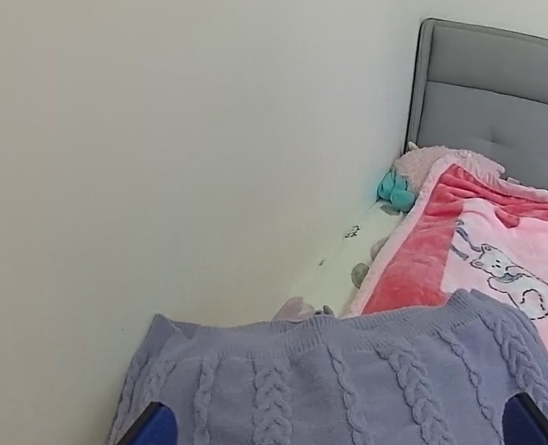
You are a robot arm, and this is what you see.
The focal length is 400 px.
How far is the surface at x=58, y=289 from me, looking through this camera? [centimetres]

36.8 centimetres

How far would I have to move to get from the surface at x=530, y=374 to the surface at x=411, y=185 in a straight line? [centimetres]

92.6 centimetres

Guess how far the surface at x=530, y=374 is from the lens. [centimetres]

36.5 centimetres

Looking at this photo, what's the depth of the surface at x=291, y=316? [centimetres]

81.9 centimetres

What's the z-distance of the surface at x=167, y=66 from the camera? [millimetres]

441 millimetres

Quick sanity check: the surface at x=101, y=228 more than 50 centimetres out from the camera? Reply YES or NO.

NO

